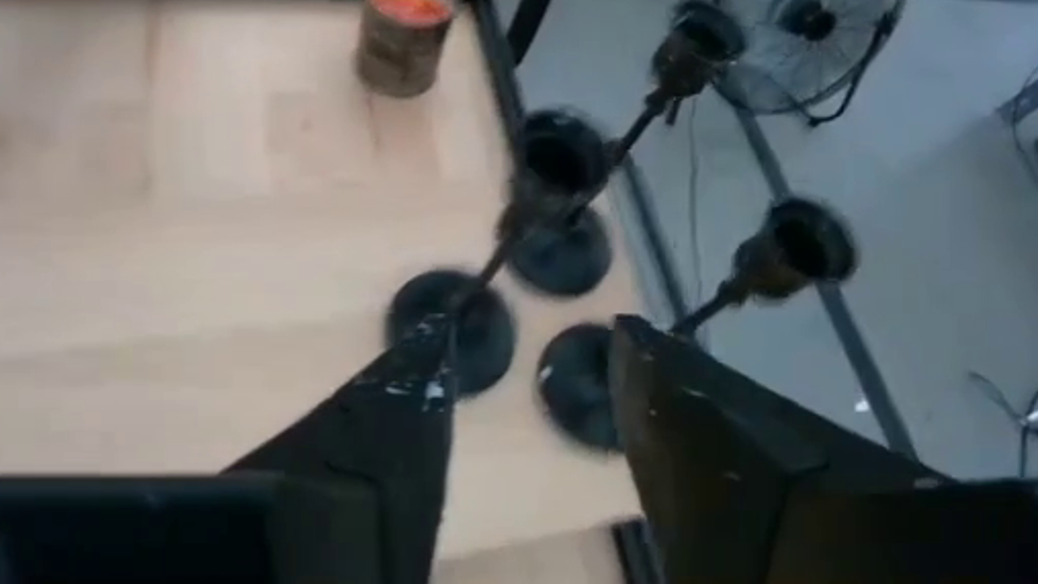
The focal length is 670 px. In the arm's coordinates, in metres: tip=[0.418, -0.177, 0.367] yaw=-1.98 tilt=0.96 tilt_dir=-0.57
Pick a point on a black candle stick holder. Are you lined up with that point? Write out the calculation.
Black candle stick holder: at (799, 253)
Going straight down, the gripper lands at: (375, 544)
Offset right in the image ~ 0.113 m
Offset up in the image ~ 0.066 m
Image right, in the arm's axes = (cos(yaw), sin(yaw)) = (cos(-1.98), sin(-1.98)) = (-0.398, -0.917)
Image up, in the arm's axes = (-sin(yaw), cos(yaw)) = (0.917, -0.398)
Move = offset right * image right + offset up * image up = 0.113 * (-0.398, -0.917) + 0.066 * (0.917, -0.398) = (0.016, -0.130) m
New position = tip + move = (0.418, -0.177) + (0.016, -0.130) = (0.434, -0.307) m
Length of the move = sqrt(0.016**2 + (-0.130)**2) = 0.131 m
Lined up (within 0.02 m)? 0.131 >= 0.02, so no
